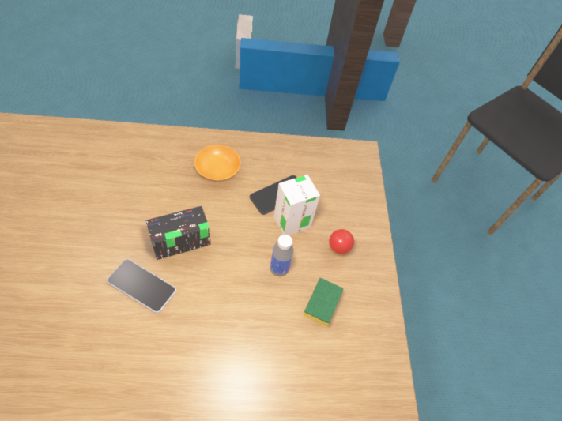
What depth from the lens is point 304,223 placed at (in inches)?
43.37

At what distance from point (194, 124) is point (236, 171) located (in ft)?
4.297

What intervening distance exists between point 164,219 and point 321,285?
1.283 ft

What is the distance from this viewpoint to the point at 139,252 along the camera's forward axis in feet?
3.446

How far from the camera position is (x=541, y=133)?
6.362 ft

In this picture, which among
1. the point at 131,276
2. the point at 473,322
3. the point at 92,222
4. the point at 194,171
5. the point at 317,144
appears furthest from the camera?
the point at 473,322

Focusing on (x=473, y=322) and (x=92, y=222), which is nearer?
(x=92, y=222)

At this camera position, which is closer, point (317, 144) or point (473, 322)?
point (317, 144)

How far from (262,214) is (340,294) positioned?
288 millimetres

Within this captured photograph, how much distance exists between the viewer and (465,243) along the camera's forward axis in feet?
6.985

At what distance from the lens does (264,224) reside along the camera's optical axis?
1.128 meters

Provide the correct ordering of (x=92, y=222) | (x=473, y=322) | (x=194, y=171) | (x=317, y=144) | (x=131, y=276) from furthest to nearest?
(x=473, y=322) > (x=317, y=144) > (x=194, y=171) > (x=92, y=222) > (x=131, y=276)

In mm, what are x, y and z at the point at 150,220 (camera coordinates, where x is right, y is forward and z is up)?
(-296, 1009, -23)

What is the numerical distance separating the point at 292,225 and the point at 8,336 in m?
0.653

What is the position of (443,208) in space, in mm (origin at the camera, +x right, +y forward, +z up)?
(822, 2235, 8)

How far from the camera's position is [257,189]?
3.894ft

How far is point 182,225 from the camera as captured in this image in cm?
101.0

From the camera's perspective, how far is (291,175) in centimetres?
121.5

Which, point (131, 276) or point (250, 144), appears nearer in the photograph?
point (131, 276)

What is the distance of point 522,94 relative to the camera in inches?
81.78

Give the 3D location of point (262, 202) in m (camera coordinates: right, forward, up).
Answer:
(-0.050, 1.155, 0.021)

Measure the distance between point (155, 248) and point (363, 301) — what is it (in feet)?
1.625

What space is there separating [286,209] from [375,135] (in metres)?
1.593
